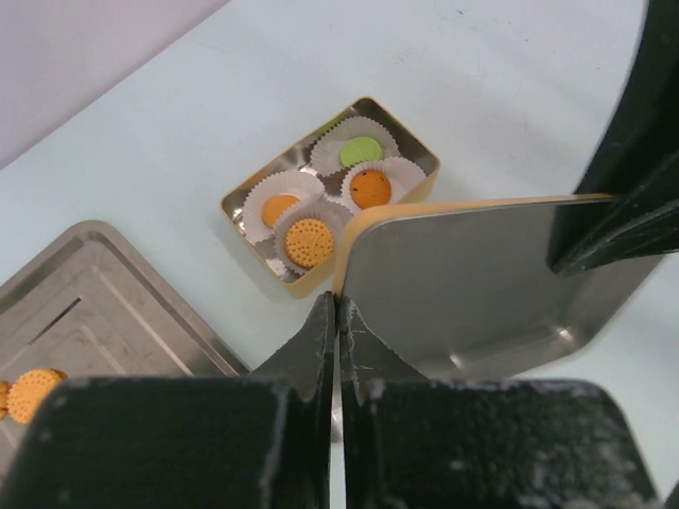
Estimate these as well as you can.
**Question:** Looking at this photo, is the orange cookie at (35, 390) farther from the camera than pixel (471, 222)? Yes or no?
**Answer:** yes

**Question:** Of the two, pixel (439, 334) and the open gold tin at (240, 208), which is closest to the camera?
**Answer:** pixel (439, 334)

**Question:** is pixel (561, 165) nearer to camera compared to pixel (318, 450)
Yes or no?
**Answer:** no

